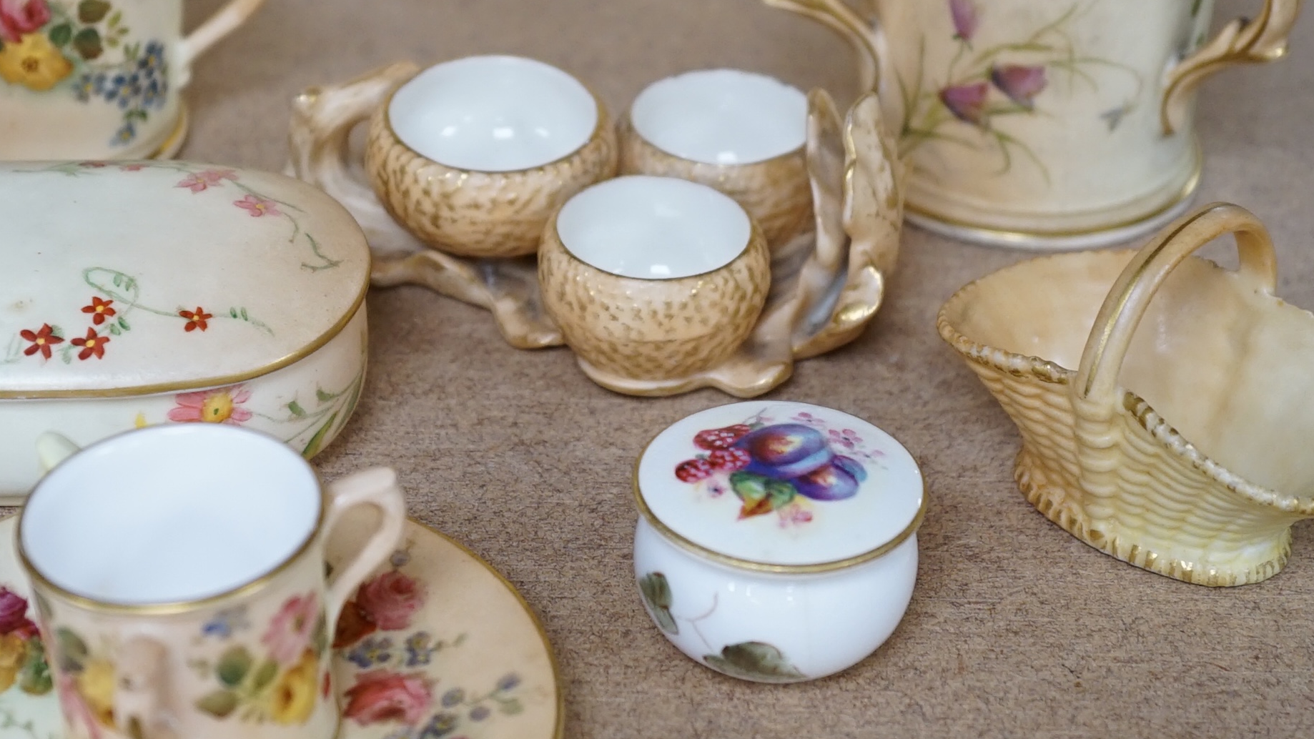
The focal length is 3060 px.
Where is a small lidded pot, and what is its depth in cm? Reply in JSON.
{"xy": [777, 539], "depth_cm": 43.5}
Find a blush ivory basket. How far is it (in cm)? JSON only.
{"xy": [1184, 400], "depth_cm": 48.8}
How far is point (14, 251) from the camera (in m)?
0.47
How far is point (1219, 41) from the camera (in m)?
0.53
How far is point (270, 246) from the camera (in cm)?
48.1
